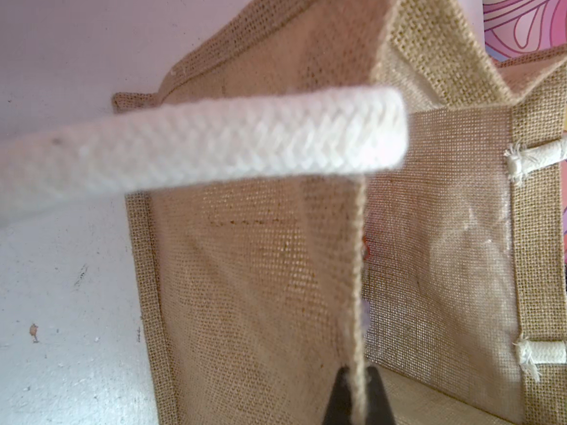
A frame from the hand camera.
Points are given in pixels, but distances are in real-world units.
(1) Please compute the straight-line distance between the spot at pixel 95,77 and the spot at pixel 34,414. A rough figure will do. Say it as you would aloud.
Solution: two hundred three millimetres
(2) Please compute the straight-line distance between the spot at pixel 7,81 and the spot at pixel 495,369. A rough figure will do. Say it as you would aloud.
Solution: three hundred fifty millimetres
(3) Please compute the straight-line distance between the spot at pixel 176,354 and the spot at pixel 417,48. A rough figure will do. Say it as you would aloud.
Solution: two hundred forty-two millimetres
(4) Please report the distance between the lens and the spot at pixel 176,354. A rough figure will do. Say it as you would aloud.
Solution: two hundred fifty-seven millimetres
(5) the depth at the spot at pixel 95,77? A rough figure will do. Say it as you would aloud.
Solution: two hundred fifty-two millimetres
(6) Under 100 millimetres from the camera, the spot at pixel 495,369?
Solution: nope
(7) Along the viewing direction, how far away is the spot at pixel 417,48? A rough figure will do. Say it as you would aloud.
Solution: one hundred eight millimetres
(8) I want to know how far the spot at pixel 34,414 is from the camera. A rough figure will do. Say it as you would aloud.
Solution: two hundred thirty-nine millimetres
